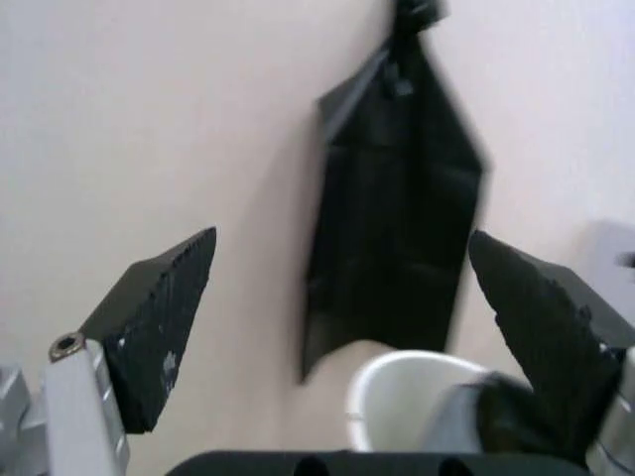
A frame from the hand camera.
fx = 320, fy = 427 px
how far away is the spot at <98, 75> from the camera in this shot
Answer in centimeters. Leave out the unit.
31.6
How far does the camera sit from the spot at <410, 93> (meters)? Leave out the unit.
0.429
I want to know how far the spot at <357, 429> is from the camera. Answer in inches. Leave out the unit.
11.6
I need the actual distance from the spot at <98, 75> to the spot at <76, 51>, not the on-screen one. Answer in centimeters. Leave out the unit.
2.2
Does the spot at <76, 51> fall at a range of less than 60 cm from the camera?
yes
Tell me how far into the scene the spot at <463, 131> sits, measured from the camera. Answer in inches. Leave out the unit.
17.7
